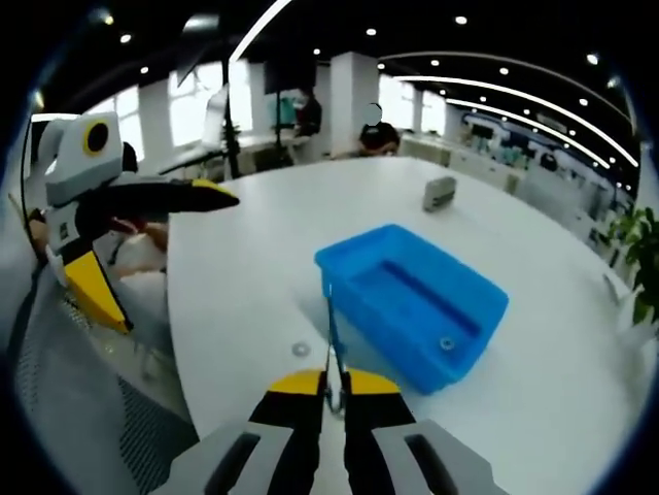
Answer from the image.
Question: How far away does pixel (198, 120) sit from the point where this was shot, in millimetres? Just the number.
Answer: 2557

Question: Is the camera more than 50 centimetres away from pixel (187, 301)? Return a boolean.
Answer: false

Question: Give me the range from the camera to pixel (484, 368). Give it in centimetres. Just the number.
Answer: 15.9

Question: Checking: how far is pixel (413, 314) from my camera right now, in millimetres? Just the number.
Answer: 216

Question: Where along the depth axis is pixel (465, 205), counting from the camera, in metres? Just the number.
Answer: 0.500

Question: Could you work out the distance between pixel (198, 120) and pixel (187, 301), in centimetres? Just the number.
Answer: 395.9

